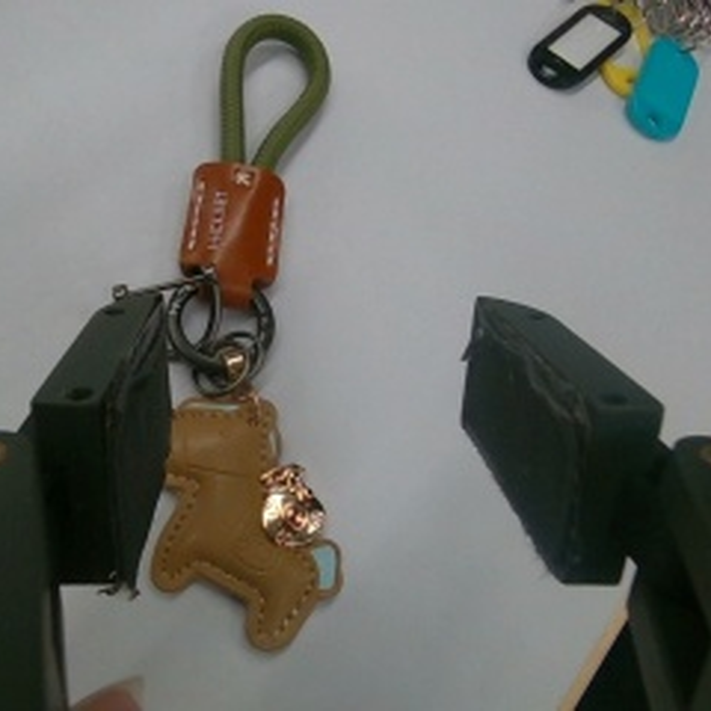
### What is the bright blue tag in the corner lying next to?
It is lying next to a black tag and a yellow one.

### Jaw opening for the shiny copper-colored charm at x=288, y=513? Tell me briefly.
It measures about 0.5 inches.

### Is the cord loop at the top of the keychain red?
No, it's green.

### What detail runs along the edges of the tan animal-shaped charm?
A line of stitching

